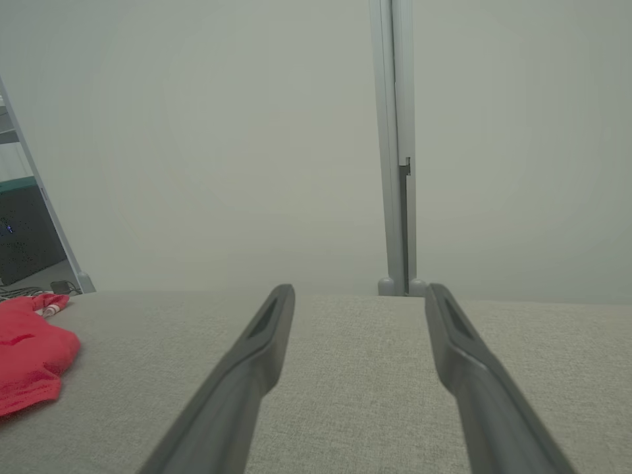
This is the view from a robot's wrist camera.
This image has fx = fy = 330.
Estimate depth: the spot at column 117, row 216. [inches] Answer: Looks like 36.4 in.
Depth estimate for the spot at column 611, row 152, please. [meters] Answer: The depth is 0.490 m.
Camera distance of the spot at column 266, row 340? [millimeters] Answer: Close to 80 mm.
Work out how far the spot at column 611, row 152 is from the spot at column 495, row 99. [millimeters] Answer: ~213 mm
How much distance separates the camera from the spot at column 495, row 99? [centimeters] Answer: It's about 53.7 cm away.
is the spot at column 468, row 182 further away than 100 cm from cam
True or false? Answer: false
